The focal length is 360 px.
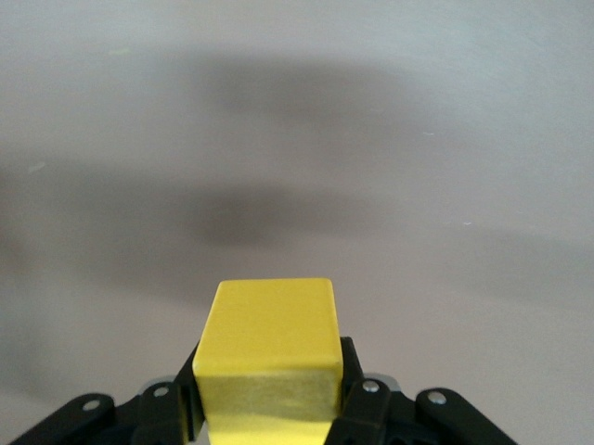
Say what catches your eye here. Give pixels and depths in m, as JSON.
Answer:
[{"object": "block", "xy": [269, 349], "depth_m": 0.128}]

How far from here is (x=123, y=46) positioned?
0.970ft

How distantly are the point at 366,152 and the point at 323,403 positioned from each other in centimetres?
20.9

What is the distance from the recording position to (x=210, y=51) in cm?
28.4

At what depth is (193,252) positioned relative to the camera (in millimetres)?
361

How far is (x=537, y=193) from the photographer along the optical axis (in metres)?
0.276

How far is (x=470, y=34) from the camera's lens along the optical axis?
0.807ft

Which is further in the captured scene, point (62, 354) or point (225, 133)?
point (62, 354)

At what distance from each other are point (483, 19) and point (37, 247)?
0.477 meters

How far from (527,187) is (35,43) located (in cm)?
42.7

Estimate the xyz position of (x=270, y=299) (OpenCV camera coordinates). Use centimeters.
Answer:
(-1.2, 3.2, 15.2)

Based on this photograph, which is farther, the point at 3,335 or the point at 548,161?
the point at 3,335

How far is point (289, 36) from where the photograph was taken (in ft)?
0.882

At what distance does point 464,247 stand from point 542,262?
6.4 centimetres

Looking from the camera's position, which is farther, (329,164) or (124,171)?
(124,171)

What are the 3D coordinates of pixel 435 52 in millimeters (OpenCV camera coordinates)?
(97, -123, 254)

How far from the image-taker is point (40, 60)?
1.031 feet

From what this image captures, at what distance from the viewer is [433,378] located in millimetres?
362
